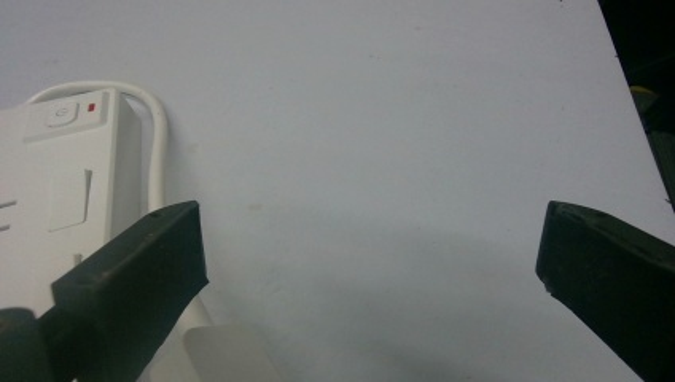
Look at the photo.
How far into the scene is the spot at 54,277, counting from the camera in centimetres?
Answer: ~12.7 centimeters.
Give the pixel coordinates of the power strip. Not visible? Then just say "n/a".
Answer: 56,174
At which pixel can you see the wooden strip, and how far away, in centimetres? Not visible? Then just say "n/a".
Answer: n/a
